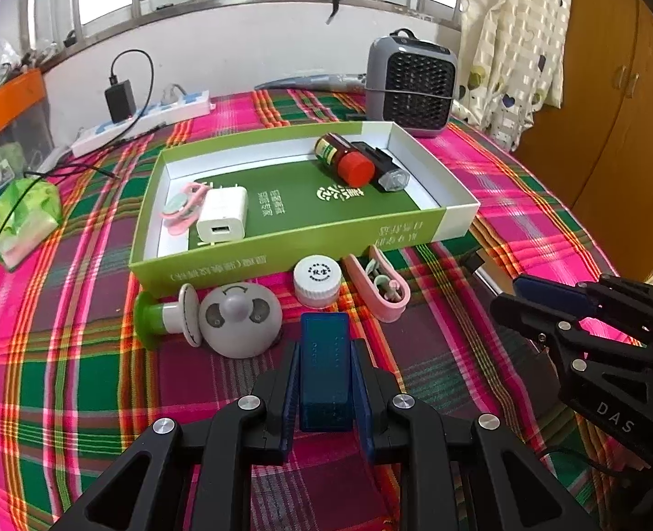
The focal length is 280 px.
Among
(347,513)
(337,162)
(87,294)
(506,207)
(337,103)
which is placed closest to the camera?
(347,513)

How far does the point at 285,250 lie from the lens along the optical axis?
0.160 metres

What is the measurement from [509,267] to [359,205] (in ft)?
0.440

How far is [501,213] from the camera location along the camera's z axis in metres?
0.240

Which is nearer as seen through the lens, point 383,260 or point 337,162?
point 383,260

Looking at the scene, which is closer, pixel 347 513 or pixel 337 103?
pixel 347 513

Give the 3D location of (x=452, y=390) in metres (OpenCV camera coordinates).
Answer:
(0.069, 0.067, 0.133)

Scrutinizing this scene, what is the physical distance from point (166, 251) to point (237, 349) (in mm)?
101

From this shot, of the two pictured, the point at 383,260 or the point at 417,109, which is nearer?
the point at 383,260

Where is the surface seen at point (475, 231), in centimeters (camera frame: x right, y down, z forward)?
(12.7, -3.0, 21.7)

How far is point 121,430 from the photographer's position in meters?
0.102

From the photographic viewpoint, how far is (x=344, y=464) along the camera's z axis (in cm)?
10.7

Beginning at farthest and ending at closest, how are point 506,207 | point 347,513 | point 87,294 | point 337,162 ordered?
1. point 506,207
2. point 337,162
3. point 87,294
4. point 347,513

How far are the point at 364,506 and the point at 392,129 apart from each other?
317mm

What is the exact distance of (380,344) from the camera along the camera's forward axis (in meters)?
0.150

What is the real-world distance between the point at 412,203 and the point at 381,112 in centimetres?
14.3

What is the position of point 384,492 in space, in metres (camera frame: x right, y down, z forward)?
(0.028, 0.105, 0.098)

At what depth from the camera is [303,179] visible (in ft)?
0.795

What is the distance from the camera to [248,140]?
0.787 feet

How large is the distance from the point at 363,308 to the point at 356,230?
0.046 m

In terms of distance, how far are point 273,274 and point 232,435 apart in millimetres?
120

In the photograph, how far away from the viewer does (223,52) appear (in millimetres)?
446

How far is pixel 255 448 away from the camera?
0.202ft
